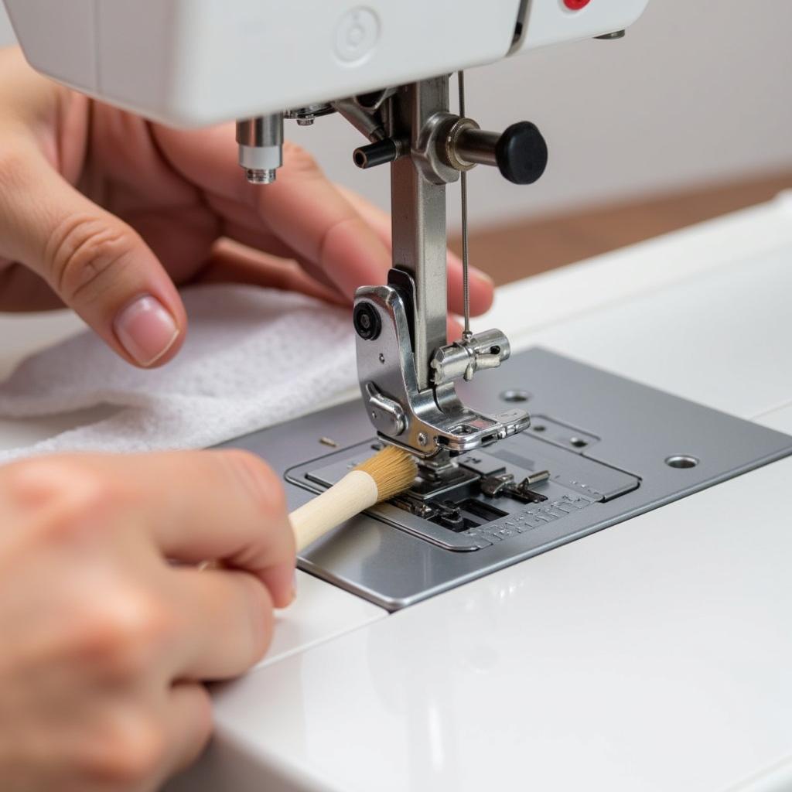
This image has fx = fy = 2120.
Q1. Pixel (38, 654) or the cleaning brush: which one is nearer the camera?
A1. Pixel (38, 654)

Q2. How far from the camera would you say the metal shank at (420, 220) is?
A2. 44.1 centimetres

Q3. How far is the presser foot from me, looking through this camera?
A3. 44.9 centimetres

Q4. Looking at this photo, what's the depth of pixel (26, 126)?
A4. 52.7 centimetres

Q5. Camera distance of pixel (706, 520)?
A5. 44.8 centimetres

